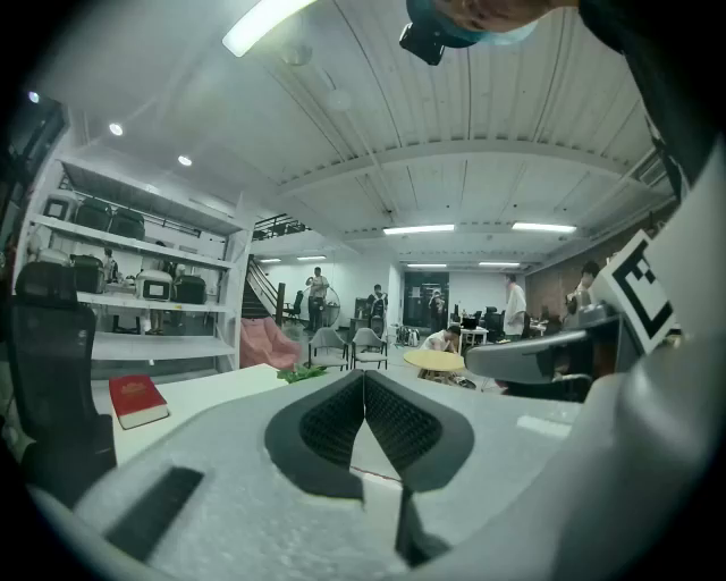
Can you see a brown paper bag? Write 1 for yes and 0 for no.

0

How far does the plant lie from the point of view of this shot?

about 0.60 m

